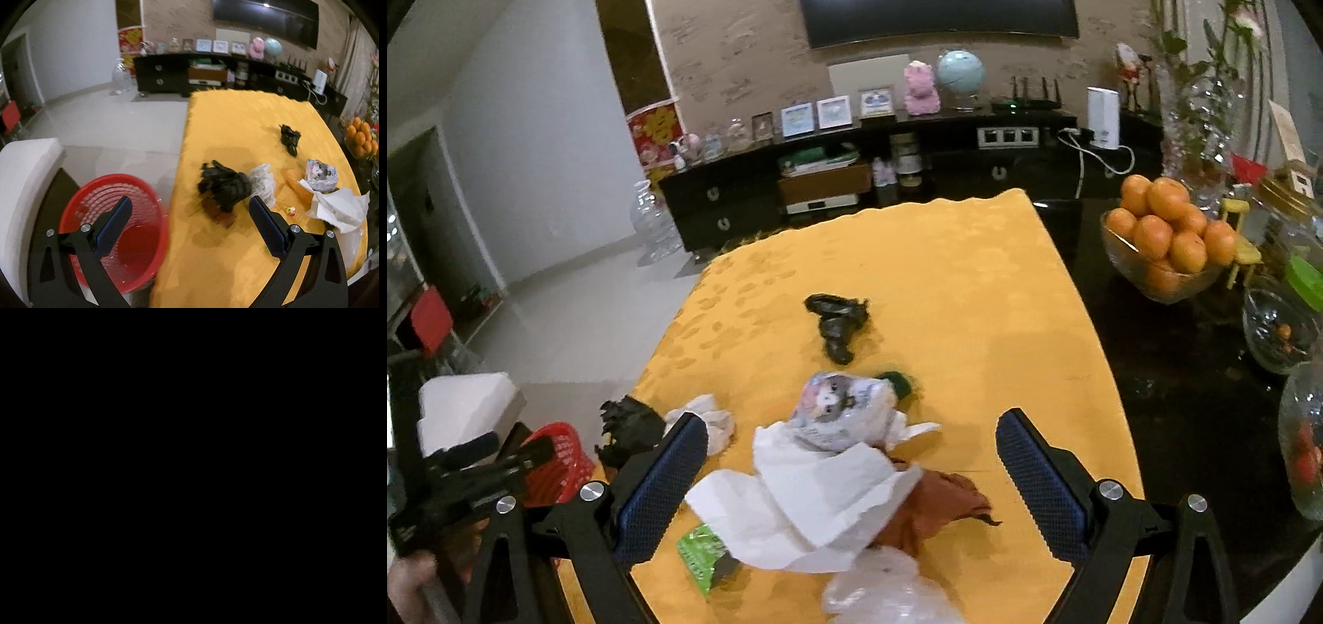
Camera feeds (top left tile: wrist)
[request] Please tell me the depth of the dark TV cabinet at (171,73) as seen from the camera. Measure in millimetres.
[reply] 1146 mm
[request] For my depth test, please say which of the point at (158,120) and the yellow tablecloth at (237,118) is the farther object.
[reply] the point at (158,120)
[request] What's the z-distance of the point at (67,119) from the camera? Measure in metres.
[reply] 1.236 m
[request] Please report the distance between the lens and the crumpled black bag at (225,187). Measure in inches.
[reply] 7.0 in
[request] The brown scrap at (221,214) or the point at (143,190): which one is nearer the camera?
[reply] the brown scrap at (221,214)
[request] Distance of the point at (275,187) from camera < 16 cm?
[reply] no
